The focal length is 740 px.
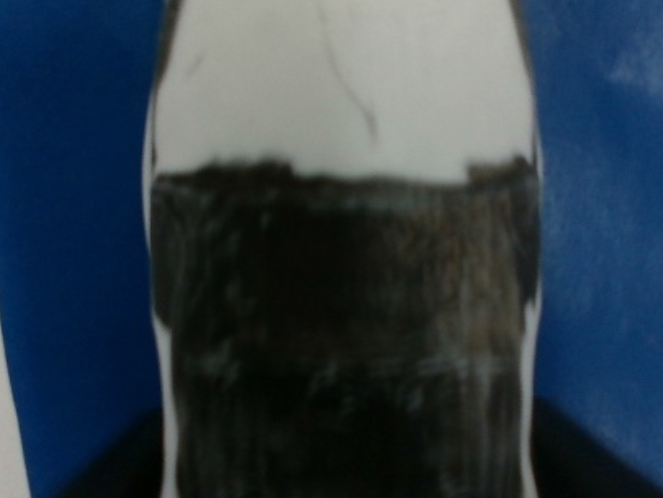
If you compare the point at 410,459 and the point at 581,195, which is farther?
the point at 581,195

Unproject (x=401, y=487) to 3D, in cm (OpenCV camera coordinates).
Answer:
(0.7, 2.5, 7.6)

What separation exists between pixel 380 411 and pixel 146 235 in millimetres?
65

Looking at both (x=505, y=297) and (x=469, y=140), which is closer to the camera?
(x=469, y=140)

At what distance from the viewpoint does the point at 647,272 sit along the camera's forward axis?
126 mm

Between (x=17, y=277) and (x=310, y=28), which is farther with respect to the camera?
(x=17, y=277)

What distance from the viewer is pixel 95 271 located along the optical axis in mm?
127

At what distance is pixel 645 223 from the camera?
12.5 cm

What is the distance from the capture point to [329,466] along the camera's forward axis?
0.250ft

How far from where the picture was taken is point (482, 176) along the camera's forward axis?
8.5 centimetres

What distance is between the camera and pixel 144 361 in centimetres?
13.1

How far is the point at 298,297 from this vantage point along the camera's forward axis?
77 mm

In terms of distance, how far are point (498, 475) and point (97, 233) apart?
0.076m

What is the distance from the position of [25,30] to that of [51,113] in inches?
0.53

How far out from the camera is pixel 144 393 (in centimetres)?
13.3

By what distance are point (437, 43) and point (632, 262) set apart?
6.2 centimetres

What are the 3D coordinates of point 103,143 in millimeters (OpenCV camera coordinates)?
(-38, -18, 123)

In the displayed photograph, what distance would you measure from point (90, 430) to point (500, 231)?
0.282ft

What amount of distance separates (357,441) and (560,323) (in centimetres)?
6.4

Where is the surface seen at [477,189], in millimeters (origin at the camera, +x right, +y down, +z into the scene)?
(16, -7, 84)

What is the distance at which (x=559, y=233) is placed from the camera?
0.126 meters
